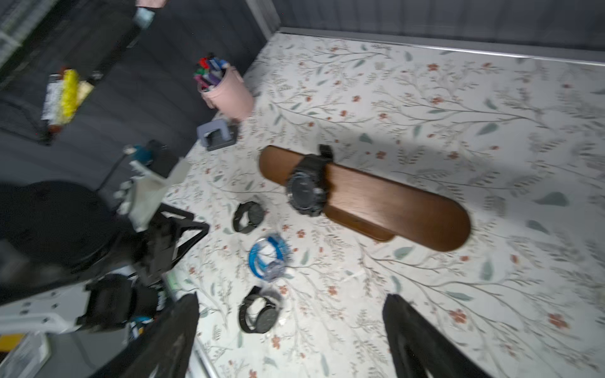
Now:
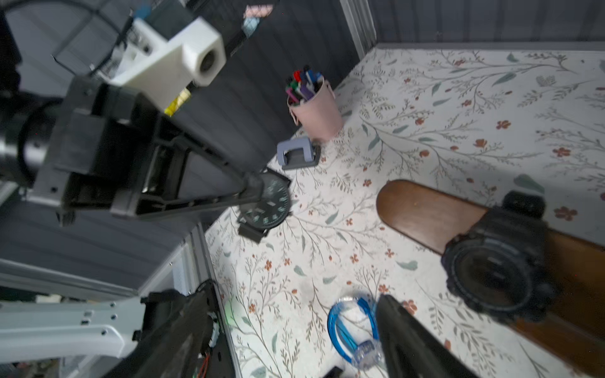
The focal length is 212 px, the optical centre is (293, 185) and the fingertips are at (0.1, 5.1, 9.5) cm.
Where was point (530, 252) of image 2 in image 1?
[313, 175]
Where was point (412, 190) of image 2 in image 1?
[275, 151]
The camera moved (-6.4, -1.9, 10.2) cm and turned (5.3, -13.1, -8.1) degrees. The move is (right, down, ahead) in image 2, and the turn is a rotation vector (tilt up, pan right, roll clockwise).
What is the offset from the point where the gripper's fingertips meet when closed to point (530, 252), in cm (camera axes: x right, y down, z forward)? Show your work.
In image 1: (313, 175)
Lens distortion: small
Without the rotation = (313, 175) rotated by (-5.3, 13.1, 8.1) degrees = (364, 201)
Disparity in x = 364 - 530 = -166 px
Pixels from centre = 364 - 293 = 71 px
Depth = (focal length * move right - pixels from centre * move ahead) / disparity = (212 * (-6.4) - 71 * 10.2) / (-166) = (-1356.8 - 724.2) / (-166) = -2081 / (-166) = 12.5 cm
Right of the camera ~ 14.1 cm
Down from the camera ~ 3.7 cm
Offset = (right, down, depth) - fingertips = (14.1, 3.7, 12.5) - (0.1, 5.1, 9.5) = (14.0, -1.4, 3.0) cm
Between the fingers? no
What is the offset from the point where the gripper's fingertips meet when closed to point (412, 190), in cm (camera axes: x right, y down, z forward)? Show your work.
In image 1: (275, 151)
Lens distortion: small
Without the rotation = (275, 151) rotated by (-5.3, 13.1, 8.1) degrees = (327, 172)
Disparity in x = 327 - 412 = -85 px
Pixels from centre = 327 - 293 = 34 px
Depth = (focal length * move right - pixels from centre * move ahead) / disparity = (212 * (-6.4) - 34 * 10.2) / (-85) = (-1356.8 - 346.8) / (-85) = -1703.6 / (-85) = 20.0 cm
Right of the camera = (x - centre x) * depth / focal length = (412 - 293) * 20.0 / 212 = 11.2 cm
Down from the camera = (y - centre y) * depth / focal length = (190 - 185) * 20.0 / 212 = 0.5 cm
Offset = (right, down, depth) - fingertips = (11.2, 0.5, 20.0) - (0.1, 5.1, 9.5) = (11.1, -4.6, 10.5) cm
Between the fingers? no
